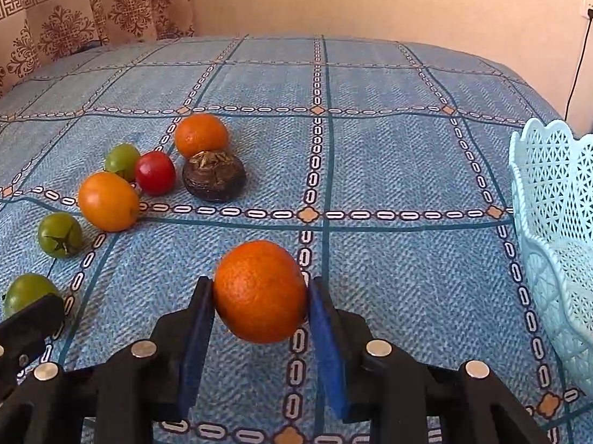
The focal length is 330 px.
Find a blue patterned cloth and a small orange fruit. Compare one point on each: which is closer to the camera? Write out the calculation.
Blue patterned cloth: at (371, 148), depth ≈ 23.9 cm
Small orange fruit: at (260, 289), depth ≈ 10.7 cm
Comparison: 10.7 < 23.9
Closer to the camera: small orange fruit
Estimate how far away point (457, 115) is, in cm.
26.1
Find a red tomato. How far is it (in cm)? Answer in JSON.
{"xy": [155, 170], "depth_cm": 21.2}
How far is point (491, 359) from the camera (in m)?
0.116
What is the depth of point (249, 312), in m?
0.106
